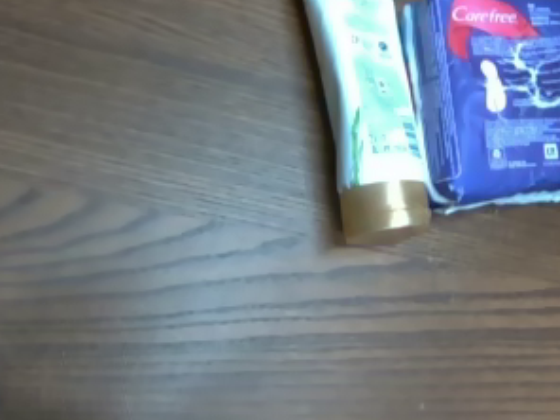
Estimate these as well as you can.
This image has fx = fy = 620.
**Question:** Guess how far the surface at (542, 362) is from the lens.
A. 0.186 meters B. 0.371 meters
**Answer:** B. 0.371 meters

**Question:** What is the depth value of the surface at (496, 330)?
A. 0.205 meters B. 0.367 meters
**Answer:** B. 0.367 meters

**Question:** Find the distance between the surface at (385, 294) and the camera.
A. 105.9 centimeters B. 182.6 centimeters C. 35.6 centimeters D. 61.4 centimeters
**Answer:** C. 35.6 centimeters

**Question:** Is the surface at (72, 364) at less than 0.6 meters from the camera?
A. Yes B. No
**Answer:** A. Yes

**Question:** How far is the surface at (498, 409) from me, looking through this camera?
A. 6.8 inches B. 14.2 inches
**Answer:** B. 14.2 inches

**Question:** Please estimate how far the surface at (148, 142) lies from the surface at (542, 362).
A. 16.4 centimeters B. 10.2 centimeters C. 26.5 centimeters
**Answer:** C. 26.5 centimeters

